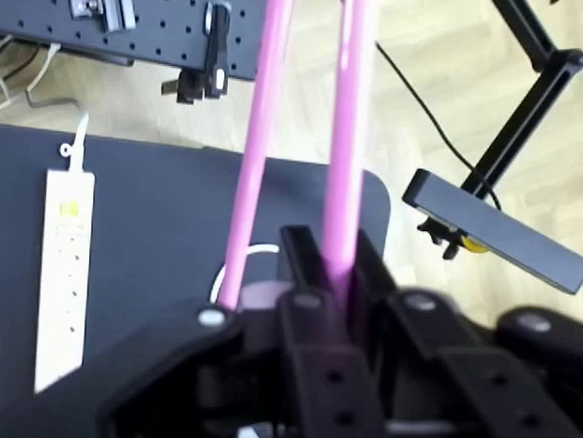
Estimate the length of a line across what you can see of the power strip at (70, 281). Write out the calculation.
Physical span ≈ 5.4 cm
Edge pixels: (40, 280), (88, 283)
Span in the image = √((88 - 40)² + (283 - 280)²) = 48 px
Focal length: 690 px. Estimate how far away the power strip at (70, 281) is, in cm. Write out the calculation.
Distance = focal length × physical span / span in the image = 690 × 5.4 / 48 = 77.6 cm
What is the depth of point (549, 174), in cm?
190.9
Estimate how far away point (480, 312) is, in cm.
192.7
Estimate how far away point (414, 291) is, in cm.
13.1
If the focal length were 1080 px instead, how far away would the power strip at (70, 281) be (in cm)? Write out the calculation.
Distance = focal length × physical span / span in the image = 1080 × 5.4 / 48 = 121.5 cm
